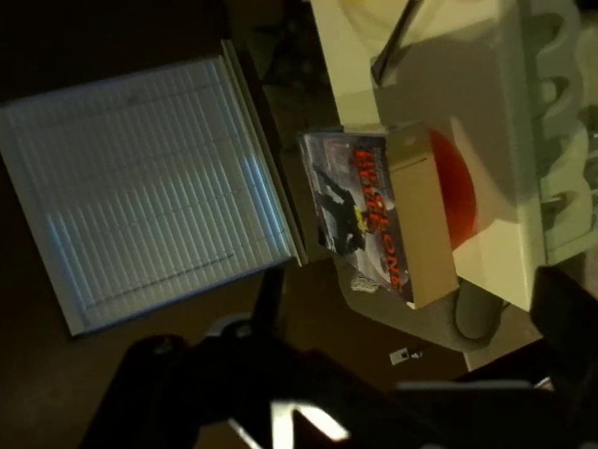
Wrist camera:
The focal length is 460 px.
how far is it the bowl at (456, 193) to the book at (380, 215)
roughly 2.7 inches
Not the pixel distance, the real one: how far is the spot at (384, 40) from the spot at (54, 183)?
Just about 91.7 inches.
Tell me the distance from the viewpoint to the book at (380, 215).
I'd estimate 11.1 inches.
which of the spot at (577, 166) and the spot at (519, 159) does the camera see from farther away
I'd go with the spot at (577, 166).
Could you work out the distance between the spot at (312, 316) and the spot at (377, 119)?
They're about 86.2 inches apart.
